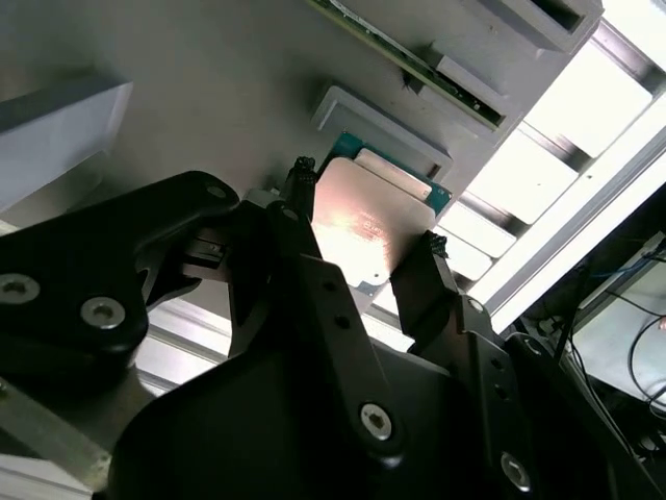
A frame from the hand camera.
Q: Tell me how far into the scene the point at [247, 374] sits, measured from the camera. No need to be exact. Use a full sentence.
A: The point at [247, 374] appears at a camera distance of 70 millimeters.
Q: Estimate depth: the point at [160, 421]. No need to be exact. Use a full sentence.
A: The camera is separated from the point at [160, 421] by 57 millimeters.
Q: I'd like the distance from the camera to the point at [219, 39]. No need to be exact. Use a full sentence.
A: The point at [219, 39] appears at a camera distance of 153 millimeters.
